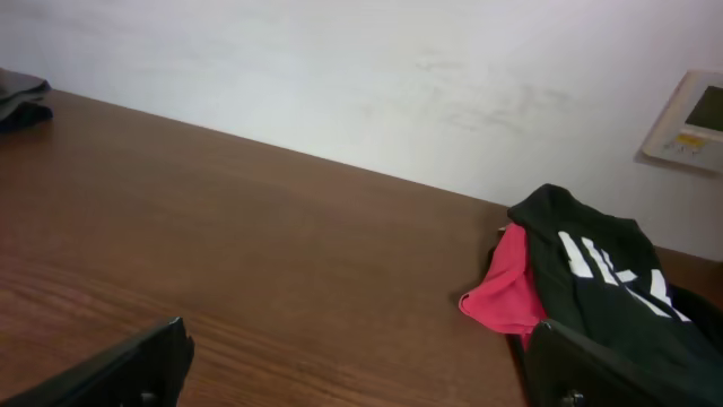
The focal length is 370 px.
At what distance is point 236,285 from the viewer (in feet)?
1.110

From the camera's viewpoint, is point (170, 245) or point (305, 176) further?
point (305, 176)

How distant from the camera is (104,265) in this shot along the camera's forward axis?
1.071ft

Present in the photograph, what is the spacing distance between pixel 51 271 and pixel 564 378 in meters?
0.383

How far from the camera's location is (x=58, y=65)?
643 millimetres

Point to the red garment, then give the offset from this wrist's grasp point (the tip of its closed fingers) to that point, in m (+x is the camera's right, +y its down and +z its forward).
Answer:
(504, 291), offset (0.154, 0.058, 0.289)

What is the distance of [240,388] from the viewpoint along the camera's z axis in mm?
254

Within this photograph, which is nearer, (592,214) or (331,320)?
(331,320)

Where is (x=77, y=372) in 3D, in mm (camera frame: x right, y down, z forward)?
(-49, 30, 63)

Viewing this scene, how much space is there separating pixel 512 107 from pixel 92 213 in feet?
1.841

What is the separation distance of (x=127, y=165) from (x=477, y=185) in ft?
1.724

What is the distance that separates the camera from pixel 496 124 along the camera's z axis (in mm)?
565

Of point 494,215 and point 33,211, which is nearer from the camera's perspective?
point 33,211

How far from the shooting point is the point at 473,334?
345mm

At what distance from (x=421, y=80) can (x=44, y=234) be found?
49.6 centimetres

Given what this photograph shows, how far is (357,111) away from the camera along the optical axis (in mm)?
593

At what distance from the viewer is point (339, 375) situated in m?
0.279

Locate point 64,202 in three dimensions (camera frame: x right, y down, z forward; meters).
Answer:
(-0.316, 0.000, 0.391)
